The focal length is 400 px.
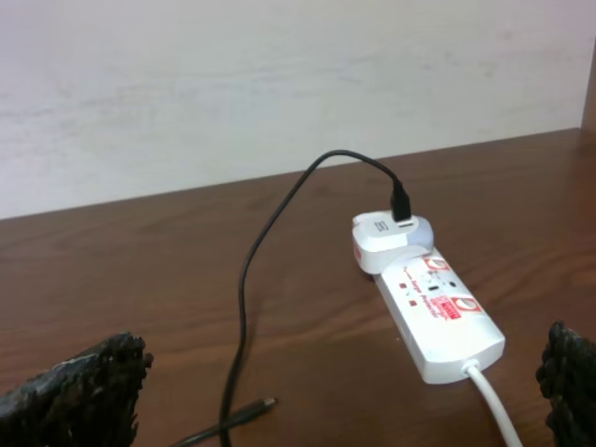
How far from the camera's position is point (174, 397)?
11.85 inches

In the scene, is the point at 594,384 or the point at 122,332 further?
the point at 122,332

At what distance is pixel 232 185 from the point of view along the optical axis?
24.19 inches

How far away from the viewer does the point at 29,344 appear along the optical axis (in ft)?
1.238

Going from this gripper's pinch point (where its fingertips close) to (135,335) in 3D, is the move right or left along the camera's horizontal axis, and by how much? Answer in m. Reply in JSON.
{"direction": "left", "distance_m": 0.148}

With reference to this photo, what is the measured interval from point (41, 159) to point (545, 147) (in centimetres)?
72.5

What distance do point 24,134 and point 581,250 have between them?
0.668 meters

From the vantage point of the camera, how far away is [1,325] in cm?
40.7

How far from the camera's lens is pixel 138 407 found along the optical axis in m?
0.299

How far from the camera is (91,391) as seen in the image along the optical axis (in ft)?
0.277

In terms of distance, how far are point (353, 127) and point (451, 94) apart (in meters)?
0.158

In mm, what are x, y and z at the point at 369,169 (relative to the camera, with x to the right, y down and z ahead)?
(108, -81, 596)

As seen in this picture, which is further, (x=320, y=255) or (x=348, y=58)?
(x=348, y=58)

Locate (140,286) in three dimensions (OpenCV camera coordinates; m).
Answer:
(-0.159, 0.064, 0.427)

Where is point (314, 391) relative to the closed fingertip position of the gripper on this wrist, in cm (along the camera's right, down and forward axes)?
(0.4, 8.5, 19.0)

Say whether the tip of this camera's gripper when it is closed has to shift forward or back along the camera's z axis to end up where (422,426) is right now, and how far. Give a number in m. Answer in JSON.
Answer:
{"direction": "forward", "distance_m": 0.154}

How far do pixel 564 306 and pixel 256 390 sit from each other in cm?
25.8

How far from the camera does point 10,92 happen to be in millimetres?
520

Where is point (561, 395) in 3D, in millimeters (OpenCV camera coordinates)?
(54, 35, 78)

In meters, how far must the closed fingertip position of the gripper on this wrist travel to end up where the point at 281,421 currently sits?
0.201

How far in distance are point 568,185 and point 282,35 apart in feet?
1.366

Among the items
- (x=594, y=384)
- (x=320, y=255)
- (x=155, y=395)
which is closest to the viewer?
(x=594, y=384)

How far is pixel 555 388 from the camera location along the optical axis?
80 millimetres

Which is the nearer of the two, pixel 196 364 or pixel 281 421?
pixel 281 421

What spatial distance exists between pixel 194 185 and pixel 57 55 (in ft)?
0.737

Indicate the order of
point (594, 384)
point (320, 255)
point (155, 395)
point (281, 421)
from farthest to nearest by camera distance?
point (320, 255), point (155, 395), point (281, 421), point (594, 384)

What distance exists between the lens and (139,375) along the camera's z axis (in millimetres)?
103
